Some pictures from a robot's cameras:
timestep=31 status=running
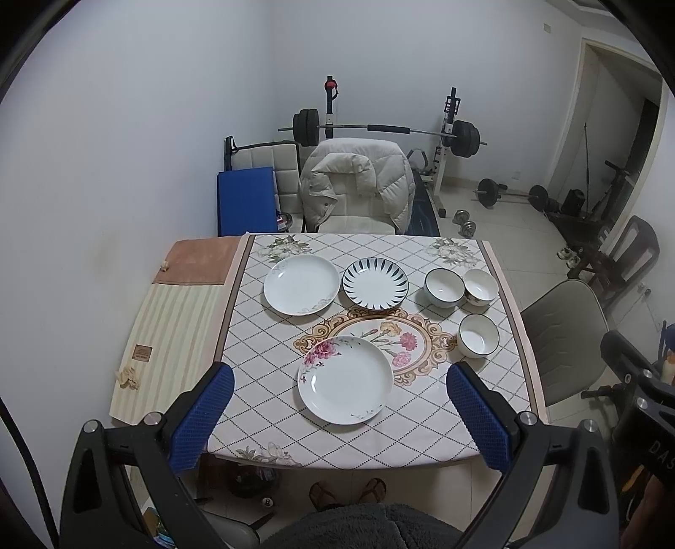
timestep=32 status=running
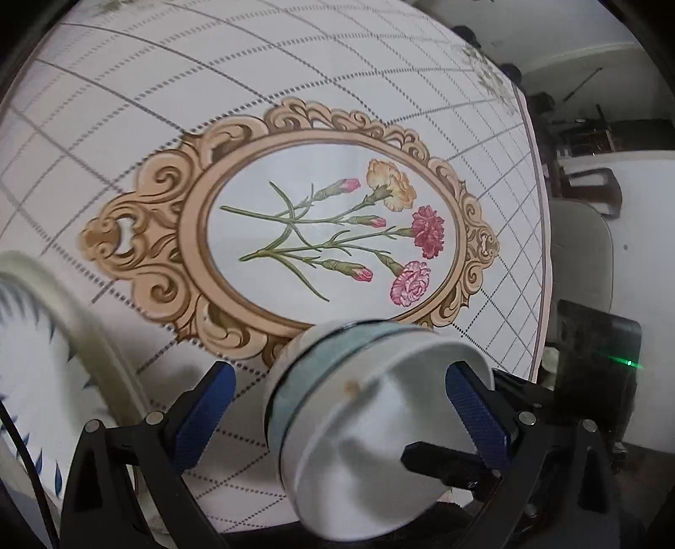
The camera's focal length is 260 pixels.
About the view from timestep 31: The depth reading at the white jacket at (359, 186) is 1205 millimeters.
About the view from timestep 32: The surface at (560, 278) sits 479 millimeters from the camera.
